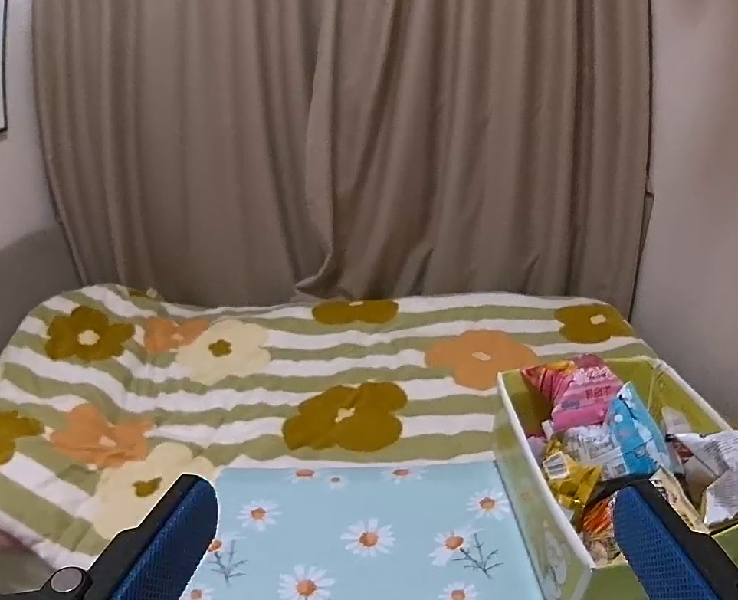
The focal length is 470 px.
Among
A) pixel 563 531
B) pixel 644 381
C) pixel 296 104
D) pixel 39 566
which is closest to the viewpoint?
pixel 563 531

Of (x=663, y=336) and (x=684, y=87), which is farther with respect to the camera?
(x=663, y=336)

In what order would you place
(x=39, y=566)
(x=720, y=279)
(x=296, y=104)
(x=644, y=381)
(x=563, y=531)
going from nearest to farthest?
(x=563, y=531) → (x=644, y=381) → (x=39, y=566) → (x=720, y=279) → (x=296, y=104)

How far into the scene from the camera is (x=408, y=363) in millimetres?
1213

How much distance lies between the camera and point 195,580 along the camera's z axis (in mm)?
438

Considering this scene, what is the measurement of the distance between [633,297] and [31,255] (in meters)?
2.167

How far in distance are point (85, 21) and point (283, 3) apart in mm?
753

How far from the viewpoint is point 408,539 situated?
49.0 cm

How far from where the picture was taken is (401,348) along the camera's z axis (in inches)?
50.77

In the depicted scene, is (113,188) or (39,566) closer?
(39,566)

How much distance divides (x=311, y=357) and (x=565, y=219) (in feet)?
3.271

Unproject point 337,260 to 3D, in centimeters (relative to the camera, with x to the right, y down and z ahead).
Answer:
(-10.9, -13.8, 162.8)

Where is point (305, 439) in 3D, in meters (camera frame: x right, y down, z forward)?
(-0.135, 0.284, 0.941)

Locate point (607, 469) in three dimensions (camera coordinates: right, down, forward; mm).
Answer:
(254, 179, 436)

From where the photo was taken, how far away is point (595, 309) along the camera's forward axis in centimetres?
140.2

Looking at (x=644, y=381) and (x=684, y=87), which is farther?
(x=684, y=87)

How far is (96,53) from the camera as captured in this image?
133.0 centimetres

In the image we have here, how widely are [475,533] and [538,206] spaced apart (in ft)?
4.356

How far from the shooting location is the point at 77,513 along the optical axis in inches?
27.83

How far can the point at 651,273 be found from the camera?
4.688ft

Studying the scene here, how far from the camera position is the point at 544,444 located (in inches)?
21.07

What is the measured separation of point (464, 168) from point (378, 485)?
118.2 cm

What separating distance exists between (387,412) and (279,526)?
1.738 ft
